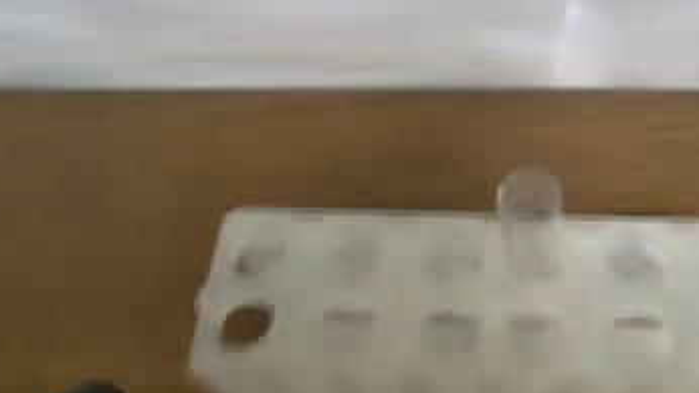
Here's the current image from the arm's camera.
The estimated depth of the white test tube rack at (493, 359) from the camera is 222 mm.
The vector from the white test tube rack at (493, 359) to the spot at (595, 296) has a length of 46 mm.
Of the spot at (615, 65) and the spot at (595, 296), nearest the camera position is the spot at (595, 296).
